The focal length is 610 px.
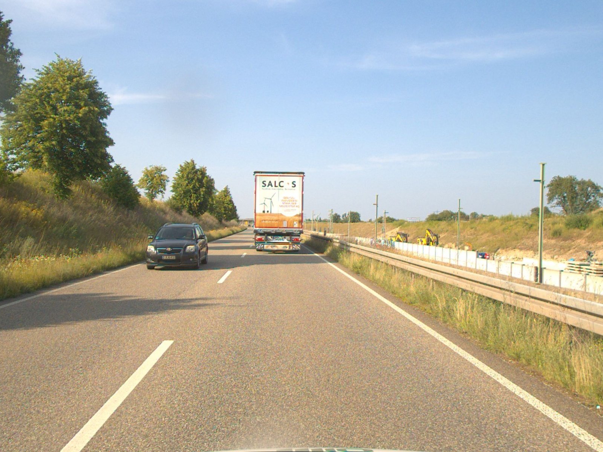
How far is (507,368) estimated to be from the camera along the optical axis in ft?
21.9

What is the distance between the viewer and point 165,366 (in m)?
6.53

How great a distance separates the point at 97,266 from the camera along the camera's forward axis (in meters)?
18.5

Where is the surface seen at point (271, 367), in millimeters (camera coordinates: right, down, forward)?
(-330, 1464, 6596)

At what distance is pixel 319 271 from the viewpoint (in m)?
19.8

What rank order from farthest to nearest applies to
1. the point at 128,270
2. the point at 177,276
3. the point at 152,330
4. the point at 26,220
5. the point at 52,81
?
the point at 52,81, the point at 26,220, the point at 128,270, the point at 177,276, the point at 152,330

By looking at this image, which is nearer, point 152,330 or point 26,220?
point 152,330

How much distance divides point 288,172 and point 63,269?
1568 cm

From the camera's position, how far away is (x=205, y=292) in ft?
44.5

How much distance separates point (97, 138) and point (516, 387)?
30.9m

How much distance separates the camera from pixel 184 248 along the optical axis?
2111 centimetres

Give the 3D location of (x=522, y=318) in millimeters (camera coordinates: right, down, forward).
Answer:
(3074, 1231, 8534)

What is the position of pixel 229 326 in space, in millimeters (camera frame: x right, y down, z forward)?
(-1071, 1433, 9075)

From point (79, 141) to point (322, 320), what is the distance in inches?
1046

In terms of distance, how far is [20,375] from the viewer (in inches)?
246

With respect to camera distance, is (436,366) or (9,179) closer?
(436,366)

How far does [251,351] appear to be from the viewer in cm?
749

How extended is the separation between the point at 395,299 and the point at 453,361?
229 inches

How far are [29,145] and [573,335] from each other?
30600mm

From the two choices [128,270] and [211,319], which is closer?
[211,319]

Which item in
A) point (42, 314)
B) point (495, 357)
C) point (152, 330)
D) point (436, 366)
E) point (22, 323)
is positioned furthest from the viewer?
point (42, 314)

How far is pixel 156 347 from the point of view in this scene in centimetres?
765

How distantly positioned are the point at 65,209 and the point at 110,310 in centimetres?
1984
